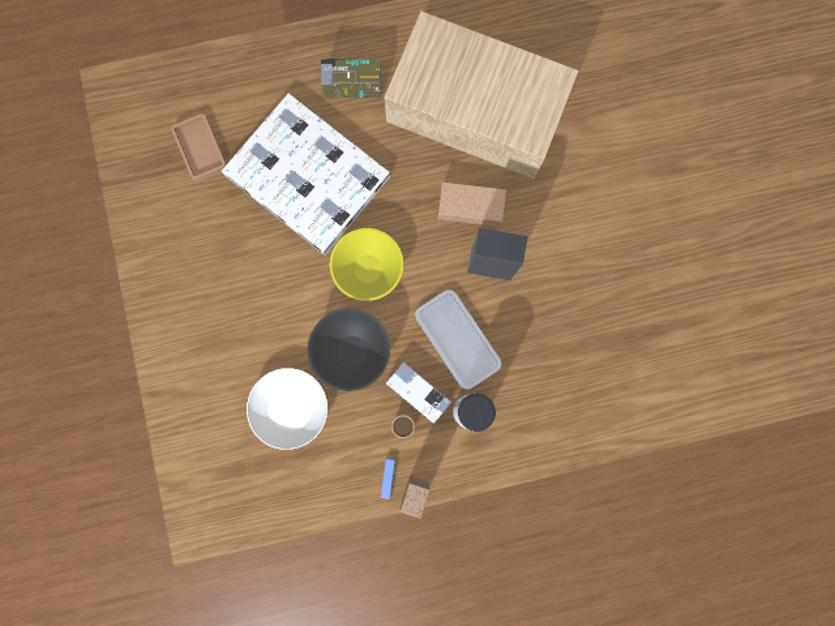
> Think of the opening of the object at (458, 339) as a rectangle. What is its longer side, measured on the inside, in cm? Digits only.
13.8
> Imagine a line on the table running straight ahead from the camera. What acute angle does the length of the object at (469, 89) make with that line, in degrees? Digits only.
71
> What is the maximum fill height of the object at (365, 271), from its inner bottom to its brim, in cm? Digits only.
4.0
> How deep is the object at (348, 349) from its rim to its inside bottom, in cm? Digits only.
5.9
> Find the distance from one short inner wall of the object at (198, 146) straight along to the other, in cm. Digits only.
8.9
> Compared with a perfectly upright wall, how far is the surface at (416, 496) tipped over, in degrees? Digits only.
90
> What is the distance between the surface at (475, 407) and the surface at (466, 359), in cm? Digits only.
14.8
